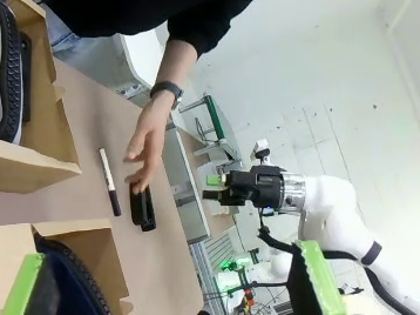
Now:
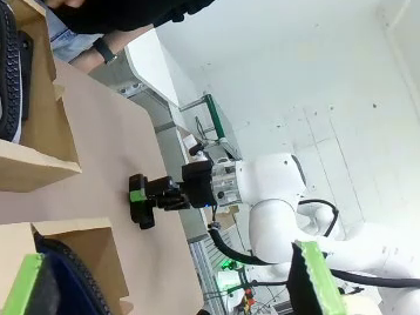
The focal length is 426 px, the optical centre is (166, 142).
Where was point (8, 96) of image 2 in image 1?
[9, 98]
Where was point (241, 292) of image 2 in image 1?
[241, 292]
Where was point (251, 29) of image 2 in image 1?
[251, 31]
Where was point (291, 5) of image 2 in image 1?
[291, 6]
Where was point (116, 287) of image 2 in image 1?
[116, 287]
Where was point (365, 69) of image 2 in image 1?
[365, 70]
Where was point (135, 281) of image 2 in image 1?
[135, 282]
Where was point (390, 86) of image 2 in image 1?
[389, 87]
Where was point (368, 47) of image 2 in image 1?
[368, 48]
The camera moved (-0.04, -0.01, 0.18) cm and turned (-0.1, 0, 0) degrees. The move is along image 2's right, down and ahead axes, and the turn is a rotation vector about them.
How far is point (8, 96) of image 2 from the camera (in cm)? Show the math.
Match in image 1: (9, 98)
Lens distortion: too large to triangulate
Estimated depth: about 41.4 cm
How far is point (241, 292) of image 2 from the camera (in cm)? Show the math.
Match in image 1: (241, 292)
Lens distortion: too large to triangulate
Estimated depth: about 234.1 cm
